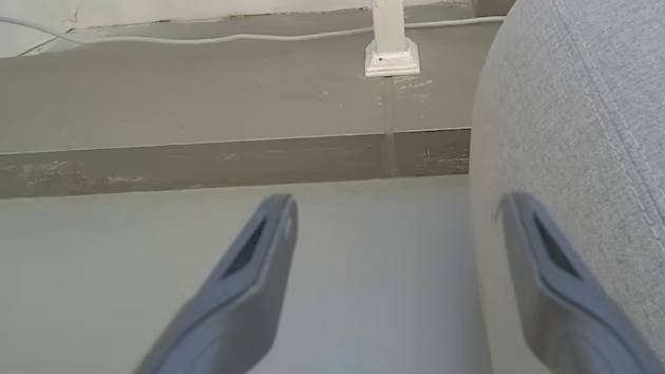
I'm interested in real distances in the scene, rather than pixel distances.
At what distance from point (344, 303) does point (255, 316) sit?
1.447 ft

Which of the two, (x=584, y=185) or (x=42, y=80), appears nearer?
(x=584, y=185)

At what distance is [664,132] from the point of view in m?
0.182

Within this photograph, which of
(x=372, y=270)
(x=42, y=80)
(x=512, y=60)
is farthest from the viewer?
(x=42, y=80)

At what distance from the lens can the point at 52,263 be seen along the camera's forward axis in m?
0.610

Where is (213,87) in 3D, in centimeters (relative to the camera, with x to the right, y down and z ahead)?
(-15.4, -13.0, 69.0)

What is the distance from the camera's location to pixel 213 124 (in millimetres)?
635

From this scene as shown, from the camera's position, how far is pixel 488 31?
71.4 cm

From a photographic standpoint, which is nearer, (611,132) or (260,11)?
(611,132)

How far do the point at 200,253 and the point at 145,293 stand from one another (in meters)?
0.068

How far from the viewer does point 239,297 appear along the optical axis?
0.084 m

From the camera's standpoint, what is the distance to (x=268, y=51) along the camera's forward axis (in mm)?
743

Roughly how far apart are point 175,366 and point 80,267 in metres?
0.589

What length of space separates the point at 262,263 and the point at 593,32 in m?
0.222

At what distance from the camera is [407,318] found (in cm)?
49.4

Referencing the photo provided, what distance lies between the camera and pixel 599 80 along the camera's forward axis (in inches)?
8.60

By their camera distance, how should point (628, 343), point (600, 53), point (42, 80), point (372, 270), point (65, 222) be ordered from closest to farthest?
1. point (628, 343)
2. point (600, 53)
3. point (372, 270)
4. point (65, 222)
5. point (42, 80)

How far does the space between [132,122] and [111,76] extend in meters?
0.128

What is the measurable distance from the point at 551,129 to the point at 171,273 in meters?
0.454

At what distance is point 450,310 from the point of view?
49.3cm

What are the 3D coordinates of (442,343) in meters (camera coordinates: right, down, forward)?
(0.101, 0.144, 0.472)

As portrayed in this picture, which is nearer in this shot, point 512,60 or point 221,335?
point 221,335

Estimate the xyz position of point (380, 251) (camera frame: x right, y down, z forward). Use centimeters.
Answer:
(5.2, 7.0, 55.5)
